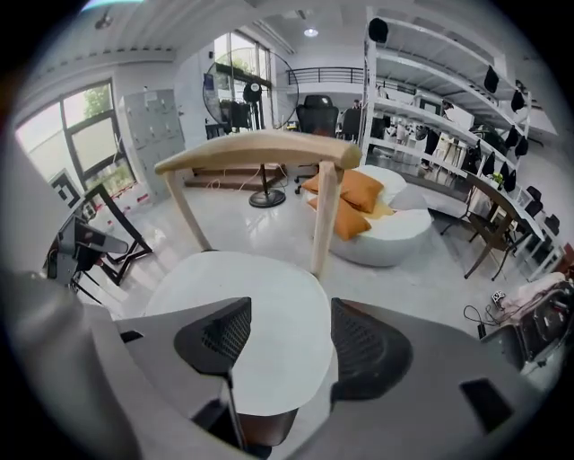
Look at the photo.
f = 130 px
Where in the image do you see any pouf, and how far from the camera (in m)? If it isn't there, say "can't see it". -> [395, 230], 0.69 m
How far does the camera sit from pixel [285, 213]? Reply in plain English. -> In camera coordinates, pixel [285, 213] has a depth of 1.39 m.
Does the gap between the lens and the orange pillows at [354, 193] exceed 0.58 m? True or false? If it isn't there, say "can't see it". -> true
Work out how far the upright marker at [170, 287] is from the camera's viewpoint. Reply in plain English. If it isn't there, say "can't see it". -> can't see it
